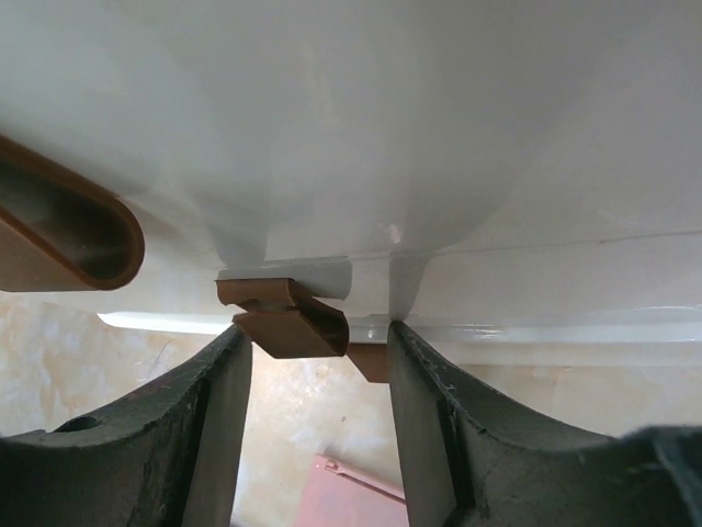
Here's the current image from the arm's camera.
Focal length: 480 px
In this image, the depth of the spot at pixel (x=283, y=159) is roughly 5.2 cm.
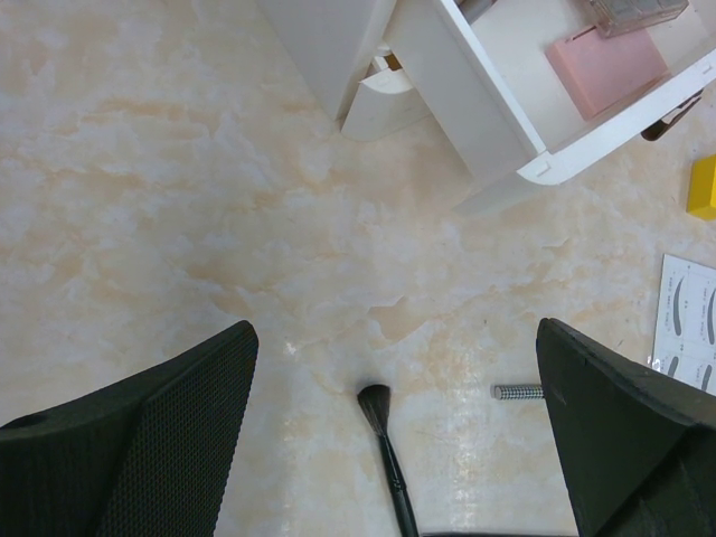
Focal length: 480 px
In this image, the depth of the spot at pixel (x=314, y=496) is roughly 31.8 cm.
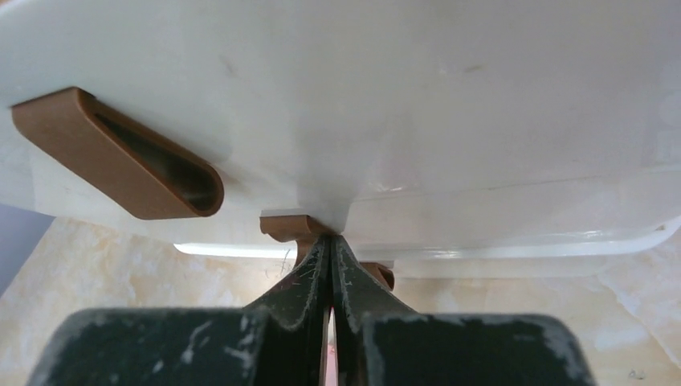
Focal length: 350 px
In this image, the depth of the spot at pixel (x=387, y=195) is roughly 9.7 cm.
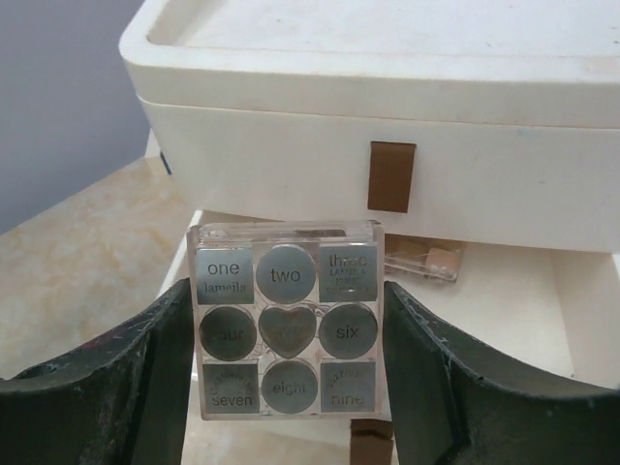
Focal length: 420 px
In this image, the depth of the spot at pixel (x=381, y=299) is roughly 13.7 cm.
